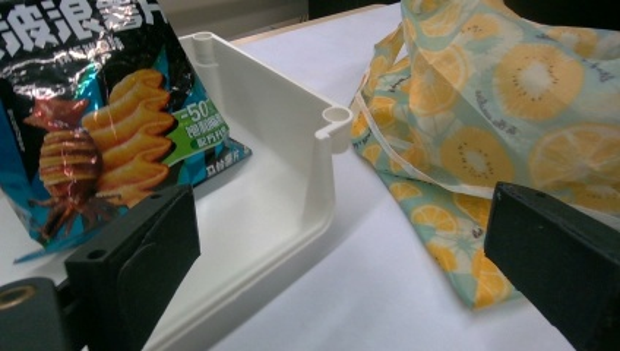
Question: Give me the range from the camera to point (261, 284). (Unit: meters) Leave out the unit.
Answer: 0.209

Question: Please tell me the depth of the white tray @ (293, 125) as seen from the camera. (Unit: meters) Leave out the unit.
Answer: 0.247

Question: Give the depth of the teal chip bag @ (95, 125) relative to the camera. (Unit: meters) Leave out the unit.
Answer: 0.188

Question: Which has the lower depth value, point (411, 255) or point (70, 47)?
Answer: point (70, 47)

